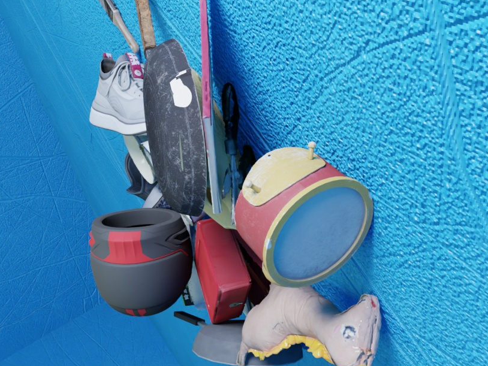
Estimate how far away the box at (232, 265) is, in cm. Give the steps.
Edges: (208, 218), (238, 317)
Actual span ≈ 16.3 cm
Span in the image = √((238 - 208)² + (317 - 218)²) = 103 px
Focal length ≈ 550 px
Distance = focal length × actual span / span in the image = 550 × 16.3 / 103 = 87.0 cm
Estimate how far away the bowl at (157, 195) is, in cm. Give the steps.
Edges: (142, 142), (203, 217)
Actual span ≈ 15.2 cm
Span in the image = √((203 - 142)² + (217 - 142)²) = 97 px
Distance = focal length × actual span / span in the image = 550 × 15.2 / 97 = 86.2 cm
